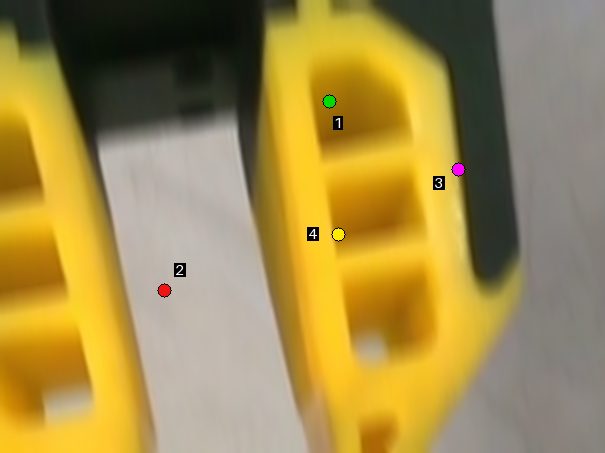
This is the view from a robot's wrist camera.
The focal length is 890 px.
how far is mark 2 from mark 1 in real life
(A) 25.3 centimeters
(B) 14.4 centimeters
A
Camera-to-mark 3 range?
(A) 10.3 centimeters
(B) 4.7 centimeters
A
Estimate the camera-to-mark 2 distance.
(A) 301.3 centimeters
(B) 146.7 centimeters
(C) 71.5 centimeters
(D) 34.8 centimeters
D
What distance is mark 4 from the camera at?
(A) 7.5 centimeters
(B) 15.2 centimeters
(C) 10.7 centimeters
C
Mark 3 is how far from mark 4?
1.6 centimeters
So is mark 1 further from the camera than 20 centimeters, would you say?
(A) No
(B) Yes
A
